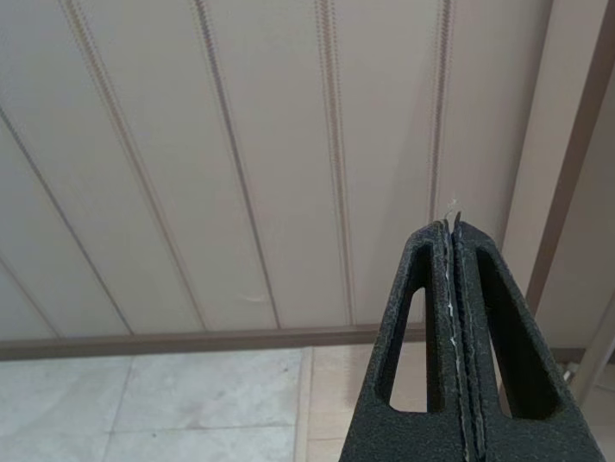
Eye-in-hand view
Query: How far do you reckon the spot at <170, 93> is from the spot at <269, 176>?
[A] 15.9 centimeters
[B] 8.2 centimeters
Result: A
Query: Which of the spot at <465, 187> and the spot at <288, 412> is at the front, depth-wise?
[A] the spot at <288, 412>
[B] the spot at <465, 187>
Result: B
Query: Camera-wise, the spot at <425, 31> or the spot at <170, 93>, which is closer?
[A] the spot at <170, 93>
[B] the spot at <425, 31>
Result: B
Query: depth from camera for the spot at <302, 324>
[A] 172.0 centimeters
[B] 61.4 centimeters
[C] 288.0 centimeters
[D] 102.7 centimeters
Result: D
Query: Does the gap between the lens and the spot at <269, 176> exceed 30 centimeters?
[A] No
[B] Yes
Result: B
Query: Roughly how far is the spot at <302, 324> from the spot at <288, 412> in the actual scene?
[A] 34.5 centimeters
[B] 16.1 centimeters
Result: B
